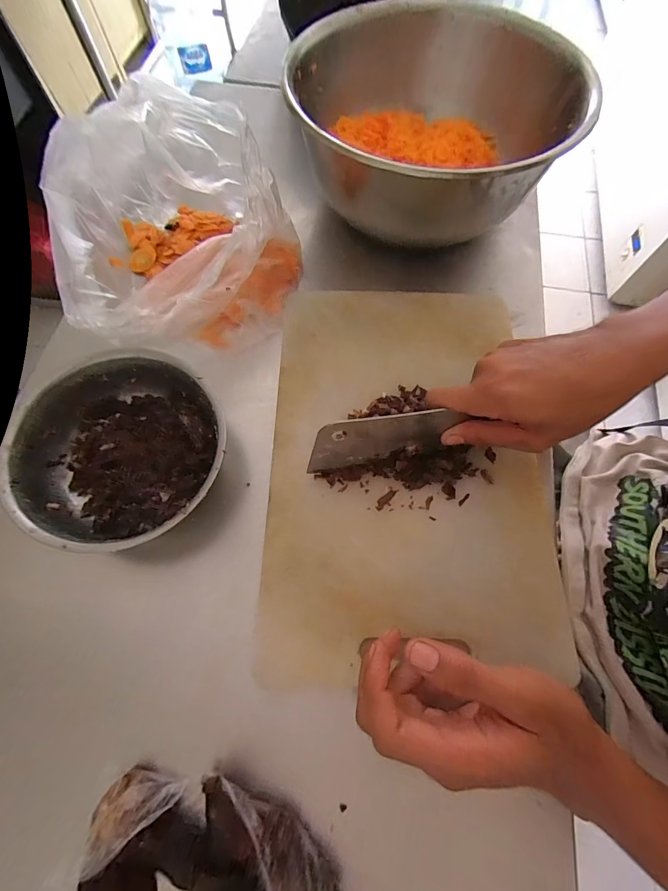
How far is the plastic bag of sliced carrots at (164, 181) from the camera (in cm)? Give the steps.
Opposite edges: (150, 75), (150, 340)
True span ~ 25.2 cm
Span in the image = 340 - 75 = 265 px
Focal length ~ 380 px
Distance from the camera = focal length * true span / span in the image = 380 * 25.2 / 265 = 36.1 cm
